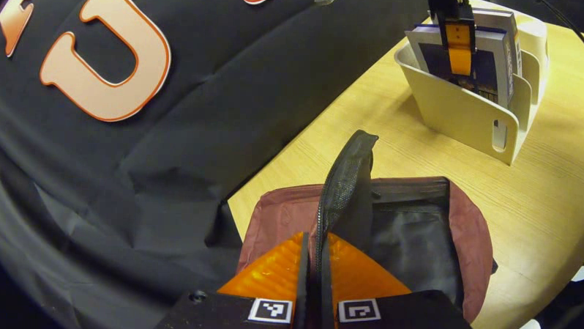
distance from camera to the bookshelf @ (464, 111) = 11.6 in
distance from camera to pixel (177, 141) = 21.5 in
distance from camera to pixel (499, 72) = 7.8 in
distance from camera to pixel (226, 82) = 19.5 in
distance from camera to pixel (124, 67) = 14.5 in
